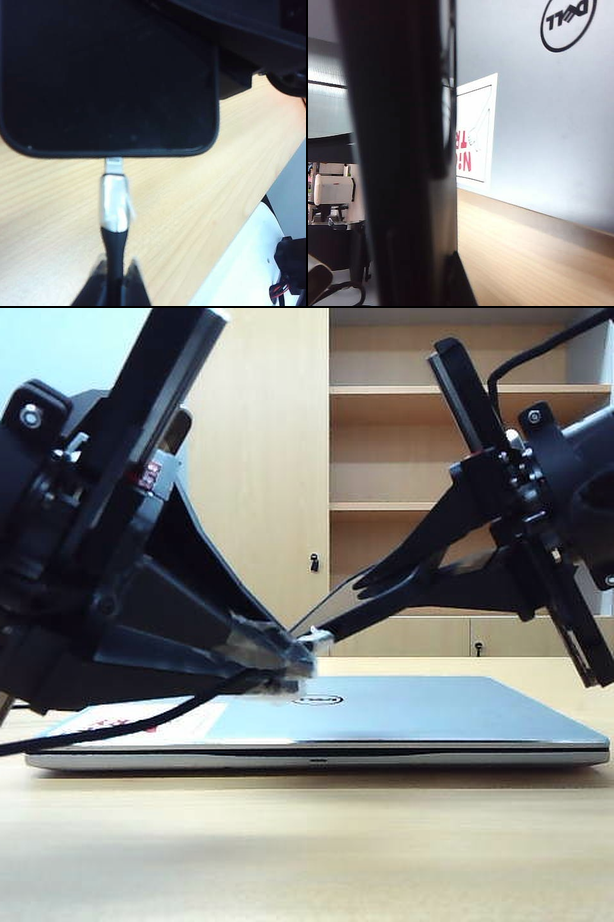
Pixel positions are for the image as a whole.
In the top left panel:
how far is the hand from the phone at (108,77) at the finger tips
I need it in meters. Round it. 0.06 meters
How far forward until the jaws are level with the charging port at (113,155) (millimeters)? 14 millimeters
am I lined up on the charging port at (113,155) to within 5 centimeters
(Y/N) Y
